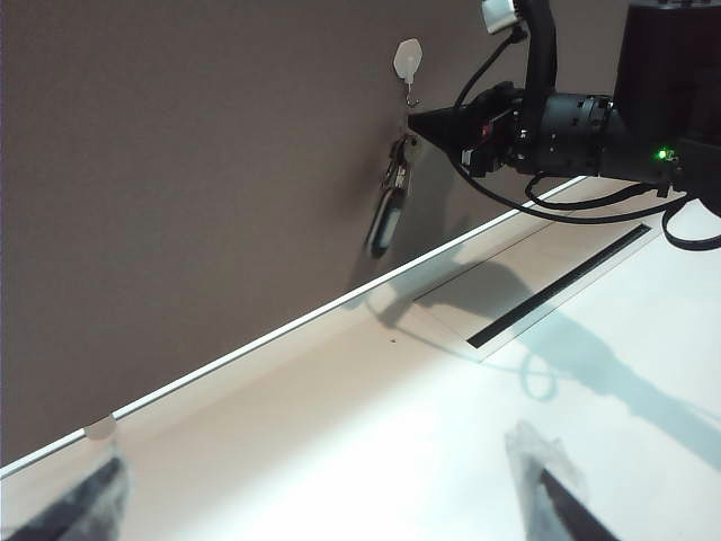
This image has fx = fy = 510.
**In this image, which is closer: the point at (358, 74) or the keys at (385, 215)?**
The point at (358, 74)

**how far away is the point at (398, 115) from the camera in this shot**
0.464 m

**Please compute the straight-line distance between the brown panel at (204, 169) and the bench at (372, 452).**
0.257 m

**the depth at the bench at (372, 452)?**
0.421 m

**Given the brown panel at (204, 169) and the point at (261, 287), return the one farther from the camera.**
The point at (261, 287)

**How far from the camera would you say the point at (434, 398) is?**
0.467 m

**What's the distance to the point at (162, 302) from the camera position?**
0.394 m

